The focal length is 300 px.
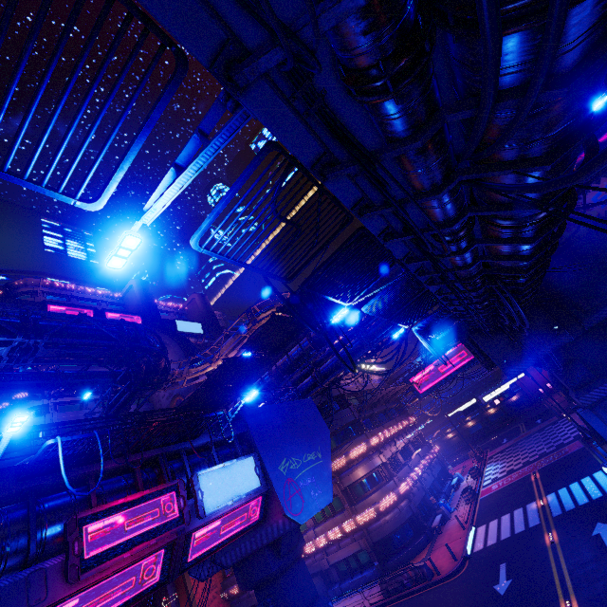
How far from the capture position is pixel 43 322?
17188 millimetres

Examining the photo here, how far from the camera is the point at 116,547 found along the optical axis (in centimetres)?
905

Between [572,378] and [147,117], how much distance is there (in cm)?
3344

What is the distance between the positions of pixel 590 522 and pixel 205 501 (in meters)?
20.4

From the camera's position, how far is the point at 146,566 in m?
9.82

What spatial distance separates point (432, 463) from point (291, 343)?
28133mm

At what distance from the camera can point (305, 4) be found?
1.81 metres

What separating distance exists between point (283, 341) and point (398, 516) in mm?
18786

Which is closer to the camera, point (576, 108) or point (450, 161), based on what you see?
point (576, 108)

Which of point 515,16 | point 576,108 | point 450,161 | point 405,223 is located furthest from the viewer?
point 405,223

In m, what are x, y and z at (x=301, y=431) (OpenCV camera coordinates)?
(-0.15, 8.01, 19.06)

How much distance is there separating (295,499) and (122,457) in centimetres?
850

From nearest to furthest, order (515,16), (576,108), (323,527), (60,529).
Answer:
1. (515,16)
2. (576,108)
3. (60,529)
4. (323,527)

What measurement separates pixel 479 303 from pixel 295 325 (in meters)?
13.8

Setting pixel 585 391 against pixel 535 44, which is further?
pixel 585 391

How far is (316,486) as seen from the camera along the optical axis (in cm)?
1675

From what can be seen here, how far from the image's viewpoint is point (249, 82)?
11.3 feet

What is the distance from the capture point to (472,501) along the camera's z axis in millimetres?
29656

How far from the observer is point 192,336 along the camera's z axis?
63375mm

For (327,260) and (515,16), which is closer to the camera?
(515,16)

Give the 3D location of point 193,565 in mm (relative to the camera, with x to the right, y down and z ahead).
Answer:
(-4101, 9734, 11266)

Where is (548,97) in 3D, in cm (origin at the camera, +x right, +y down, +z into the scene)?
(269, -226, 333)

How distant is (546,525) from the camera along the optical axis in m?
18.7
